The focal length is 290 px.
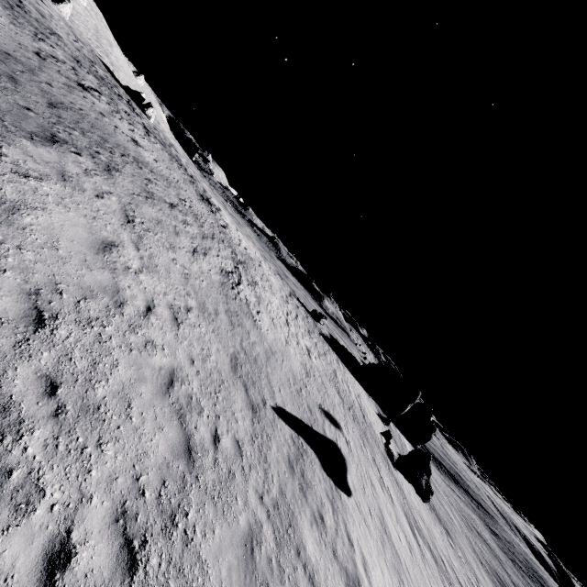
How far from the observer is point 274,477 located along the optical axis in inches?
356

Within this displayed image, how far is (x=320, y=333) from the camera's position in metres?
35.7

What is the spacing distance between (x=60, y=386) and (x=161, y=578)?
3.41m

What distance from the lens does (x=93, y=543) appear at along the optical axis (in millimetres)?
4039

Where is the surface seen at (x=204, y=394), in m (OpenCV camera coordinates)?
(-2.53, 2.86, 8.29)

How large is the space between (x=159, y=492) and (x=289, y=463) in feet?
19.8

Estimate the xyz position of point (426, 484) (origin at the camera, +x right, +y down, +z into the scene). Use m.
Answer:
(8.21, 11.85, 18.19)

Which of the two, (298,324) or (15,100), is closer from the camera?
(15,100)

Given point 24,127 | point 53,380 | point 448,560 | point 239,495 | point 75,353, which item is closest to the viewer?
point 53,380

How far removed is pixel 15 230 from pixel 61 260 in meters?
0.93

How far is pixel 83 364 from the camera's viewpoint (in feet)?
18.0

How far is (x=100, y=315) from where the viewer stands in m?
6.57

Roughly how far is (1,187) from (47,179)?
1.60 metres

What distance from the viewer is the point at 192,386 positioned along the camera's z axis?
802 centimetres

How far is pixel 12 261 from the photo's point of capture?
5.50m

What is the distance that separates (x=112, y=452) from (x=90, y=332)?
8.01ft

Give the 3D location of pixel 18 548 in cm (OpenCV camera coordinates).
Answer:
(-318, 295, 340)

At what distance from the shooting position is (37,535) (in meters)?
3.60

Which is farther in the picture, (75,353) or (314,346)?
(314,346)

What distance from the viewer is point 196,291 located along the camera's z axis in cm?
1202

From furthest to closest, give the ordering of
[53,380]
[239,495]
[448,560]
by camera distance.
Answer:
1. [448,560]
2. [239,495]
3. [53,380]

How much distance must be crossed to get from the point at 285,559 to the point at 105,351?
6619mm

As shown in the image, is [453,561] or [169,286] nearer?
[169,286]
